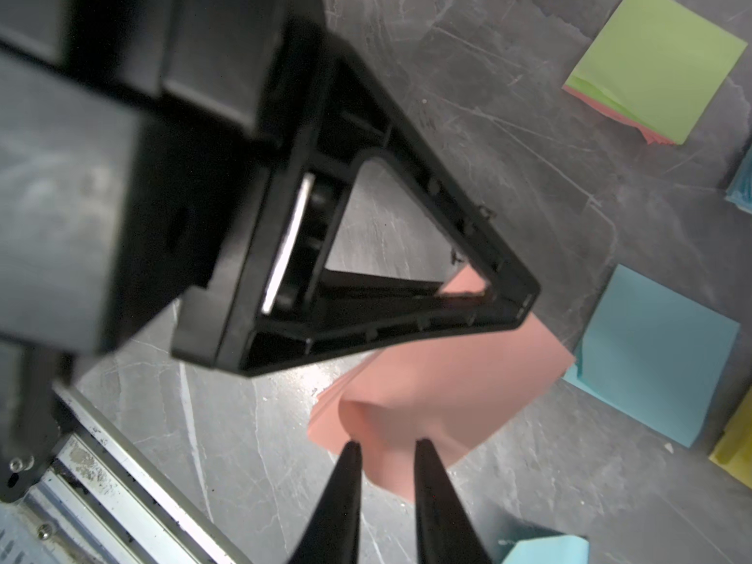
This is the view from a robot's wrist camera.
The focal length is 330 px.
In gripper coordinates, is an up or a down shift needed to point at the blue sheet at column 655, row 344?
Down.
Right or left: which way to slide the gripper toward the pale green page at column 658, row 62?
Right.
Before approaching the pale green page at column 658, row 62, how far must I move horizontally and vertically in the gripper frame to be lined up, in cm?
17 centimetres to the right / 11 centimetres up.
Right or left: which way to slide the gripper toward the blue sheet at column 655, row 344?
Right.
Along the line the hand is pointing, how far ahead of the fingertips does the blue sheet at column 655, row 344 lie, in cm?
10 centimetres.
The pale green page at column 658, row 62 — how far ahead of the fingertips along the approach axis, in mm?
170 millimetres.
